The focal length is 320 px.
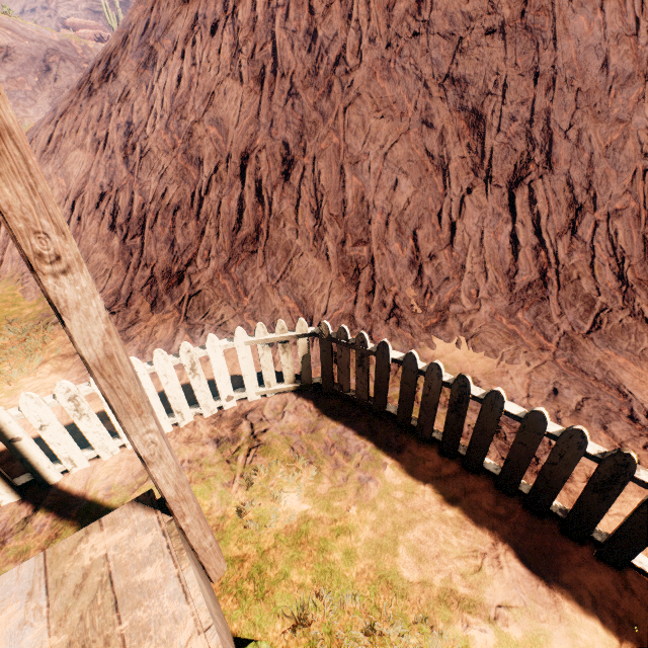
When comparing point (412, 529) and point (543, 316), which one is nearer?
point (412, 529)

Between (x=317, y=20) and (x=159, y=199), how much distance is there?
4070 millimetres

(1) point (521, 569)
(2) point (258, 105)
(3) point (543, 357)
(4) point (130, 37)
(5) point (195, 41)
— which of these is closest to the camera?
(1) point (521, 569)

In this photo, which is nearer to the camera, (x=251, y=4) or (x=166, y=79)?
(x=251, y=4)

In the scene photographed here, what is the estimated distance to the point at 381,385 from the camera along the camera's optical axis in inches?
130

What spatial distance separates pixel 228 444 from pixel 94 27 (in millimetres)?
58584

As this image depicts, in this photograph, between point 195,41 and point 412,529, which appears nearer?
point 412,529

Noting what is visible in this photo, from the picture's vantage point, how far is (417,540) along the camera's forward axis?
254cm

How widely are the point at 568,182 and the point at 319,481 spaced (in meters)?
5.16

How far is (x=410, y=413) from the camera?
10.5 feet

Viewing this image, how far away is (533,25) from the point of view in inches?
180

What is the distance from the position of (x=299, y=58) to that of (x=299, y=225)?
286 centimetres

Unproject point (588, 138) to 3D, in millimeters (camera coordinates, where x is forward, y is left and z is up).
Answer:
(4562, -3728, 2616)

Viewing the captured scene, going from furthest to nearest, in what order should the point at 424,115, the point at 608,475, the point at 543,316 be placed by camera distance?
the point at 424,115 → the point at 543,316 → the point at 608,475

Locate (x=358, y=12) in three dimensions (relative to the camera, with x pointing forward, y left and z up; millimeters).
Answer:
(5113, -551, 4914)

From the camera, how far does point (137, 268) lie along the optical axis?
5848mm

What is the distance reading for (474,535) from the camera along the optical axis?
2529mm

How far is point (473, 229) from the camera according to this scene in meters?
4.75

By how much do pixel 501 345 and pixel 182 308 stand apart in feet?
15.5

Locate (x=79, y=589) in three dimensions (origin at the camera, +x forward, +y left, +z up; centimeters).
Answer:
(155, 117, -127)

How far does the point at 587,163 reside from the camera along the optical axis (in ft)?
15.0

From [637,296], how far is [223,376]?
5.38 meters

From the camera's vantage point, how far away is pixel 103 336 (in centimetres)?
123
